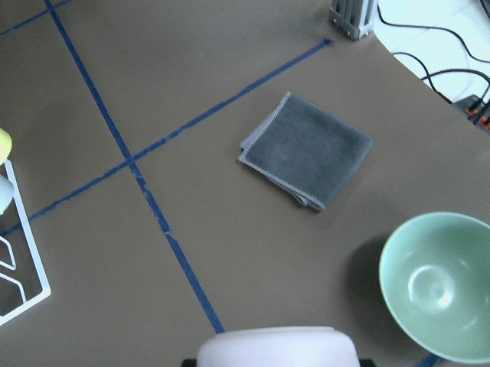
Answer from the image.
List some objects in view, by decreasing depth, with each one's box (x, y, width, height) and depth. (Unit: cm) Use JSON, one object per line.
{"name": "gray folded cloth", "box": [238, 93, 135, 117], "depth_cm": 45.4}
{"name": "yellow cup", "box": [0, 128, 12, 38], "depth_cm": 43.8}
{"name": "light green bowl", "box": [379, 213, 111, 151], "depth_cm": 36.5}

